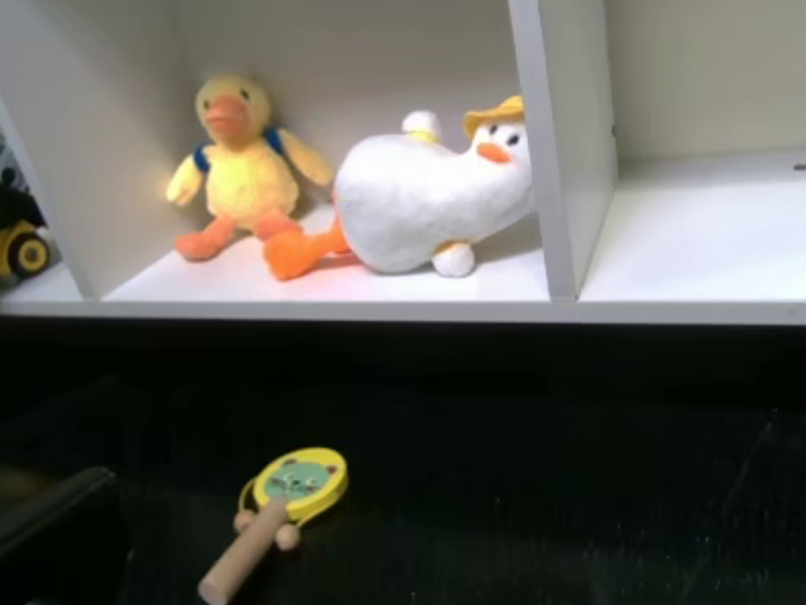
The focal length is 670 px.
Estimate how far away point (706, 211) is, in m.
0.381
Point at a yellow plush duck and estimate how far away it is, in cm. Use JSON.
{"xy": [252, 191], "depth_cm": 47.1}
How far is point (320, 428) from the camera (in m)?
0.411
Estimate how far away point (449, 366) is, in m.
0.443
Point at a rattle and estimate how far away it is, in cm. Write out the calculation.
Position in the image: (297, 489)
Edge pixels: (199, 587), (334, 452)
Span in the image = √((334 - 199)² + (587 - 452)²) = 191 px
Actual span ≈ 9.4 cm
Distance = focal length × actual span / span in the image = 670 × 9.4 / 191 = 33.0 cm
